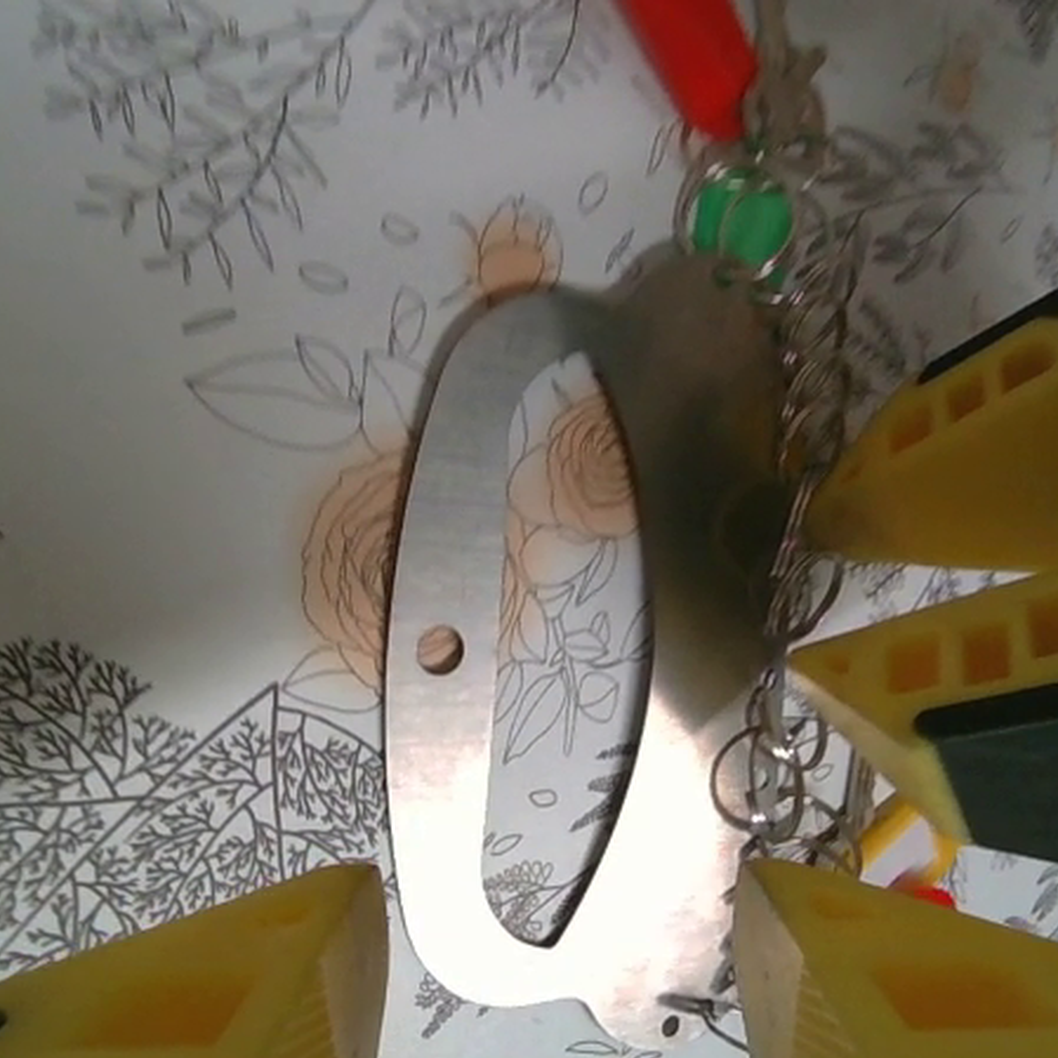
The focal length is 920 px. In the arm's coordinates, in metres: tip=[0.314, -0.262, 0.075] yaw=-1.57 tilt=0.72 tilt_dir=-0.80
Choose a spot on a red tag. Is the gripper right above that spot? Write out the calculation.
Red tag: at (691, 60)
Spot straight below the gripper: (358, 796)
Error right in the image ~ 0.061 m
Error up in the image ~ 0.130 m
Image right, in the arm's axes = (cos(yaw), sin(yaw)) = (cos(-1.57), sin(-1.57)) = (0.001, -1.000)
Image up, in the arm's axes = (-sin(yaw), cos(yaw)) = (1.000, 0.001)
Move = error right * image right + error up * image up = 0.061 * (0.001, -1.000) + 0.130 * (1.000, 0.001) = (0.130, -0.061) m
Target = tip + move = (0.314, -0.262) + (0.130, -0.061) = (0.444, -0.323) m
Length of the move = sqrt(0.130**2 + (-0.061)**2) = 0.144 m
Lined up (within 0.02 m)? 0.144 >= 0.02, so no
